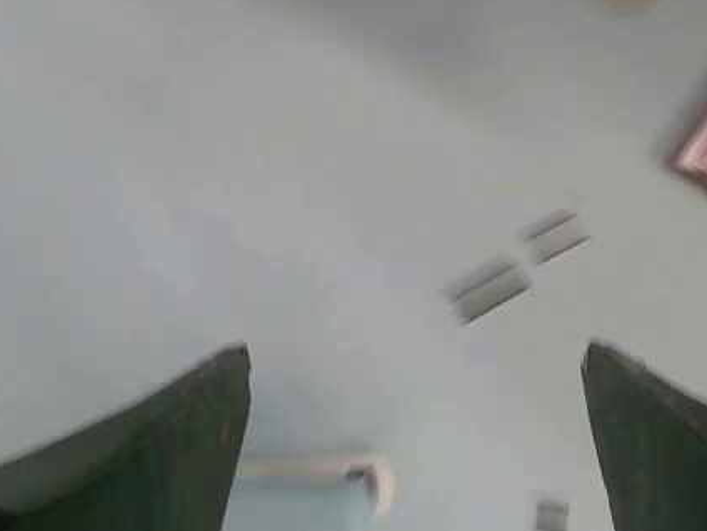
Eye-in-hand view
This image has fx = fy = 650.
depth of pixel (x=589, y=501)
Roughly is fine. 0.30 m
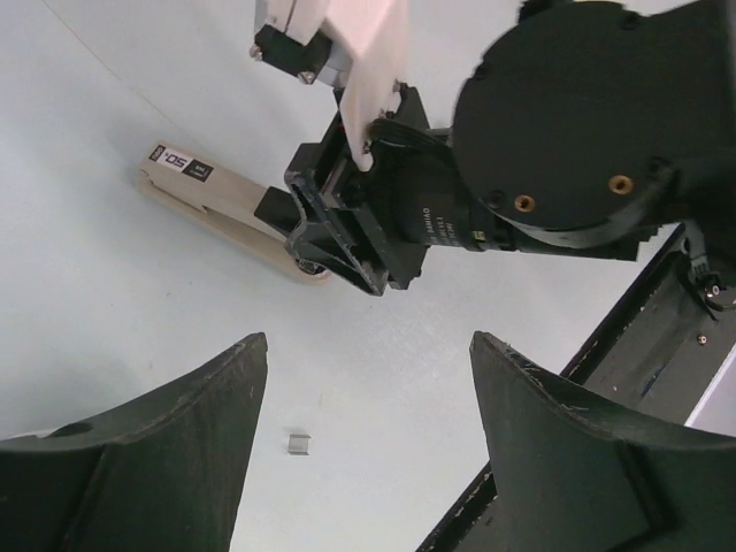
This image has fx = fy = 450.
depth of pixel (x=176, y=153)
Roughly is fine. 0.30 m
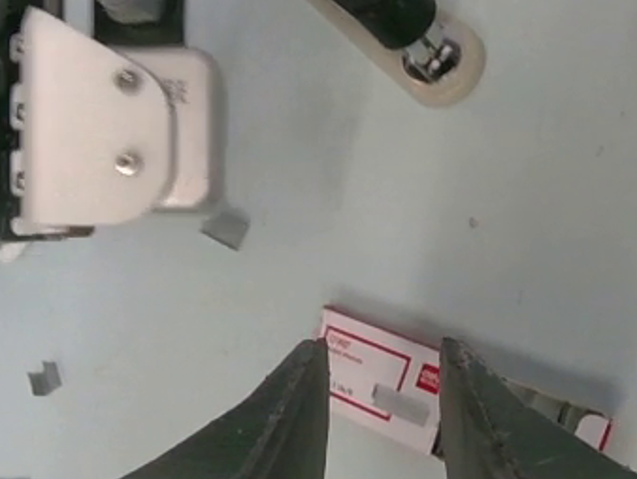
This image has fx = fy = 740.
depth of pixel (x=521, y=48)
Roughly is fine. 0.31 m
